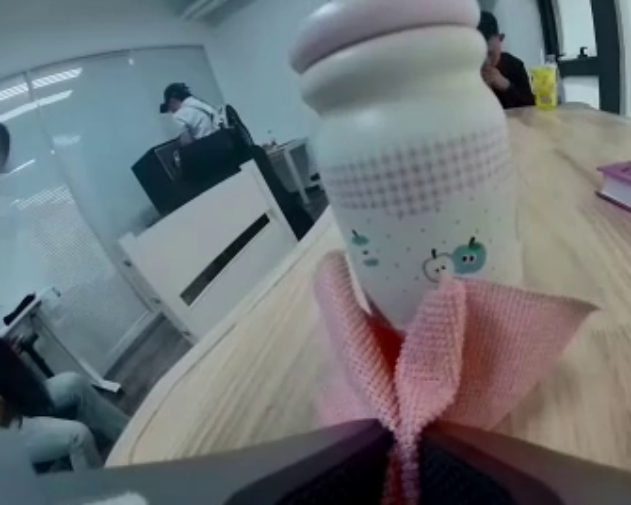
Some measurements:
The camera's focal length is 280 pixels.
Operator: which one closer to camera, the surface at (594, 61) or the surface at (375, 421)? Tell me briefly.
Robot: Closer: the surface at (375, 421)
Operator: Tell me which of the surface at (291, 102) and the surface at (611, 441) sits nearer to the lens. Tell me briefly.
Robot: Going with the surface at (611, 441).
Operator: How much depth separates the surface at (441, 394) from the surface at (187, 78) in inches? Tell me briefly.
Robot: Roughly 125.4 inches.
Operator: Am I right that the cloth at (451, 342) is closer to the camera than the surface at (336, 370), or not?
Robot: Yes
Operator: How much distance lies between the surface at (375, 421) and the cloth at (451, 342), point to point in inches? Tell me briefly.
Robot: Around 1.6 inches.
